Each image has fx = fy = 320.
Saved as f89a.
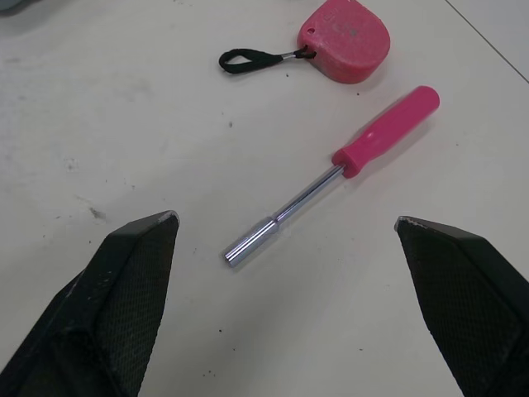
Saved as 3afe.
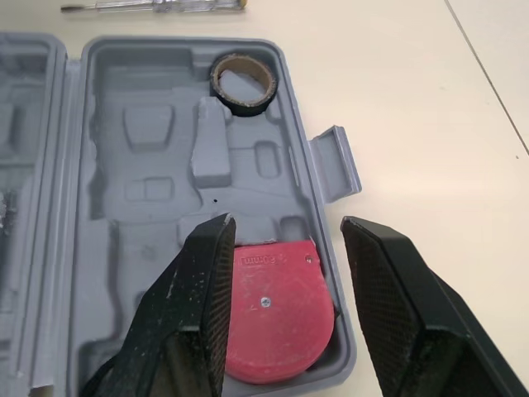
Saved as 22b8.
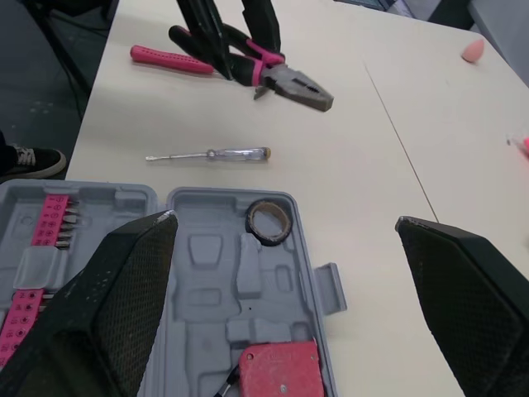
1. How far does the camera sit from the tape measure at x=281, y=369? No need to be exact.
22 cm
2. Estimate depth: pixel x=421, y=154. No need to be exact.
44 cm
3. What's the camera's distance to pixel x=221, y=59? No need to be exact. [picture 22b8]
24 cm
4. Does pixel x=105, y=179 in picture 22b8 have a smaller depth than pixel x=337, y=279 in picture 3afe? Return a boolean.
False
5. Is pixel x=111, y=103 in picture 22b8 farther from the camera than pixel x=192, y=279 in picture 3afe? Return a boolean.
True
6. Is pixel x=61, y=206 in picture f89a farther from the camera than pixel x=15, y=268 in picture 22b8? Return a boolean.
False
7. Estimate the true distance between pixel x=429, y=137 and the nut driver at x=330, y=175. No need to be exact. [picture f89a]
9 cm
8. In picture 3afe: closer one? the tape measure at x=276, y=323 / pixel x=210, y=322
Pixel x=210, y=322
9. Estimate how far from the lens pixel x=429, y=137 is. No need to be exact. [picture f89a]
23 cm
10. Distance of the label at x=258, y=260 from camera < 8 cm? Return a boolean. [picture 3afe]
False
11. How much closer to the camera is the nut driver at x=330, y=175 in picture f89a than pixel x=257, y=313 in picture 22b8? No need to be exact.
6 cm
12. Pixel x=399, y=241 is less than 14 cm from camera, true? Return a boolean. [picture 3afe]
True
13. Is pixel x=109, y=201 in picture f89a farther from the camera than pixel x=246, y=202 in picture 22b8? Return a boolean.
False
